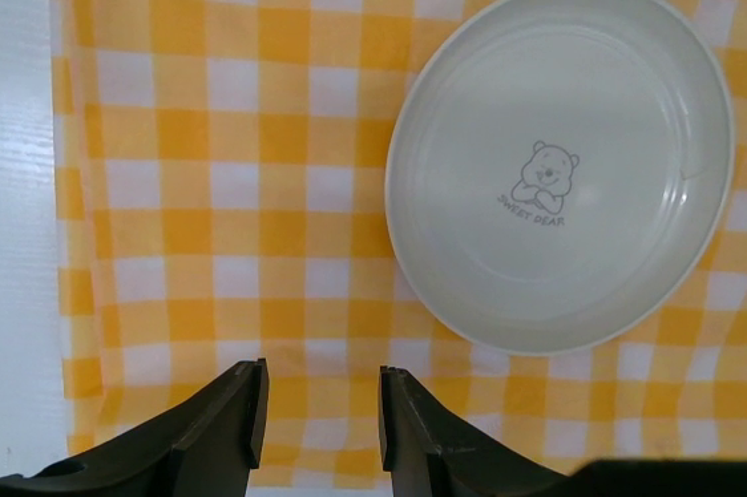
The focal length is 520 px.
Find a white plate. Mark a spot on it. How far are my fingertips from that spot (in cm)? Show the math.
Where the fingertips would meet: at (319, 377), depth ≈ 14.9 cm
White plate: at (560, 161), depth ≈ 29.9 cm
Forward = object depth − fingertip depth = 29.9 − 14.9 = 15.0 cm
Right of the fingertips ≈ 13.3 cm
Down from the fingertips ≈ -10.7 cm
Total distance = √(forward² + right² + down²) = √(15.0² + 13.3² + (-10.7)²) = 22.7 cm
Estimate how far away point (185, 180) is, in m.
0.28
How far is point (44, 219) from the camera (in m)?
0.28
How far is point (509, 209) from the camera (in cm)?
30.4
